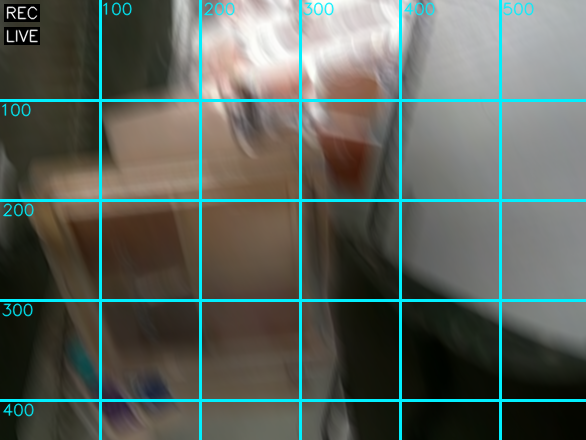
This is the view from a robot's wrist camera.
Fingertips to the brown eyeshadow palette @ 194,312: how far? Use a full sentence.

The Euclidean distance from the gripper fingertips to the brown eyeshadow palette @ 194,312 is 0.018 m.

